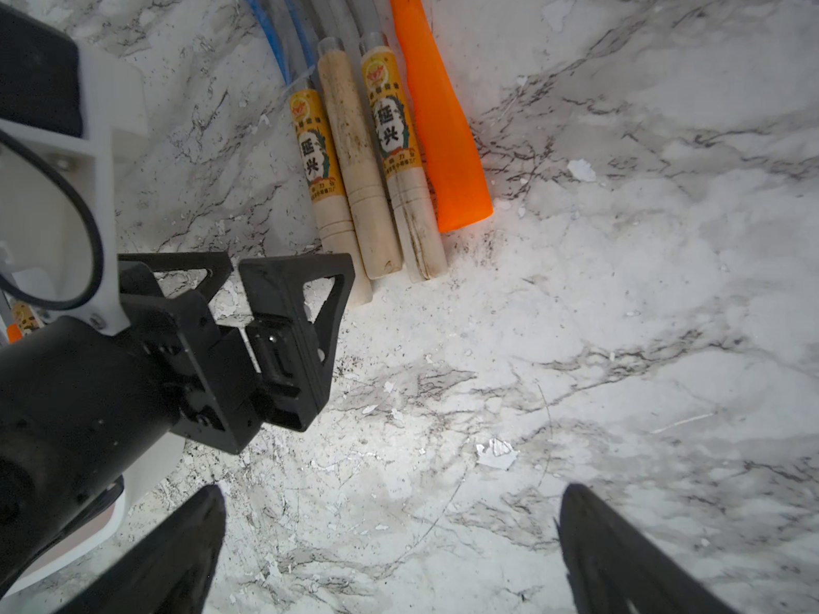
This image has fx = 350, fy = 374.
Compute the distance along the gripper's forward axis from the finger tips to the orange-handled sickle at [455, 168]. No need to be exact. Answer: 146 mm
Going 100 mm along the direction the fingers point: short of the yellow label at [309, 118] still? Yes or no? Answer: yes
what in-plane offset gets the end effector aligned with the yellow label at [309, 118] in the wrist cam view
No need to be exact. Answer: left: 47 mm / up: 89 mm
